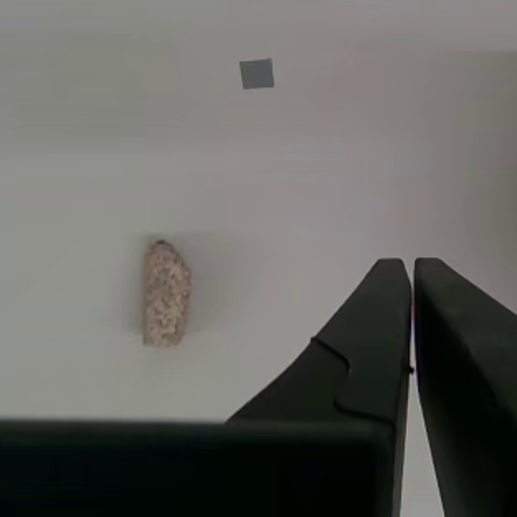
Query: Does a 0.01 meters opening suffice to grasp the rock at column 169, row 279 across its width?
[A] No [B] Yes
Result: [A]
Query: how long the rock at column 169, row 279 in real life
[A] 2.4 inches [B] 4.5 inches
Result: [A]
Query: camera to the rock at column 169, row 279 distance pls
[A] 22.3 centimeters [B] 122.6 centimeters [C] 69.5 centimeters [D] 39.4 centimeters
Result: [D]
